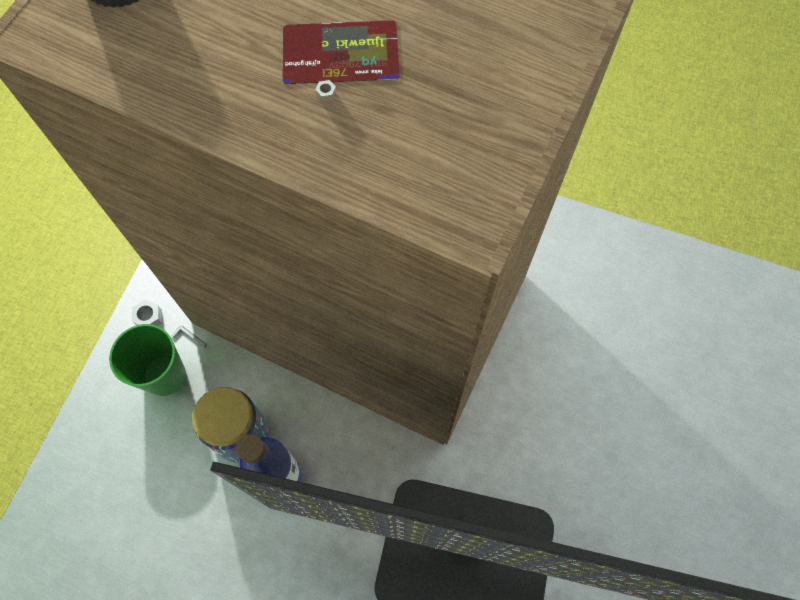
Question: If I drew a straight line from the bottle near (267, 457) to the nut near (146, 307), how long would it be in cm?
Answer: ~38.9 cm.

Question: How far is the spot at pixel (358, 402) from me, looking through this camera in cm?
Answer: ~107.5 cm.

Question: the depth at the bottle near (267, 457) in cm?
Answer: ~86.4 cm.

Question: So how far away from us is the card near (340, 52) in this picture in cm?
Answer: ~56.1 cm.

Question: how far apart the card near (340, 52) and the spot at pixel (399, 487)
In cm, please.
Answer: ~65.0 cm.

Question: Checking: how far is the spot at pixel (14, 153) from the spot at pixel (358, 402) in cm?
Answer: ~140.9 cm.

